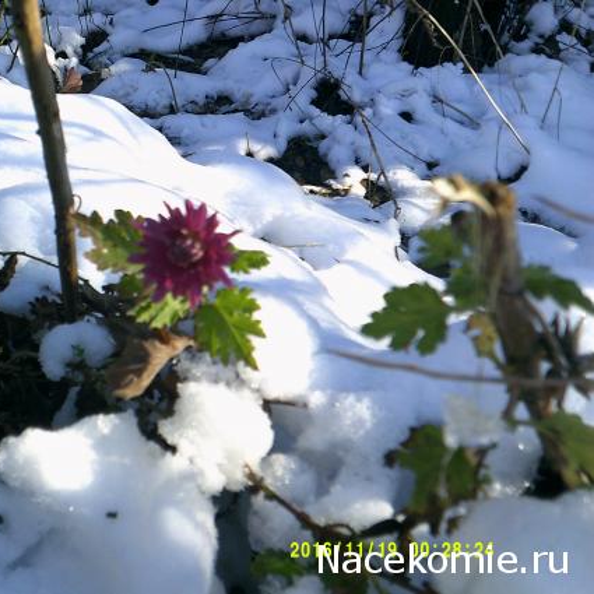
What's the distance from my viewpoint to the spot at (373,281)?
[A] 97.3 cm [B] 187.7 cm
A
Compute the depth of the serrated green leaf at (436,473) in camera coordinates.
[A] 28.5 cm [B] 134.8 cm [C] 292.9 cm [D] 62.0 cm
D
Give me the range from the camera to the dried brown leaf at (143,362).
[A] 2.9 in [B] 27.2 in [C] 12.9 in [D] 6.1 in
B
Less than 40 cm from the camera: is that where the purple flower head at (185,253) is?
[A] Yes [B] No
B
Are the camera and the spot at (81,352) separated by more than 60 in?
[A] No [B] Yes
A
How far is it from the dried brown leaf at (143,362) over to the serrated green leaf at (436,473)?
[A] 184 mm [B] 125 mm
A
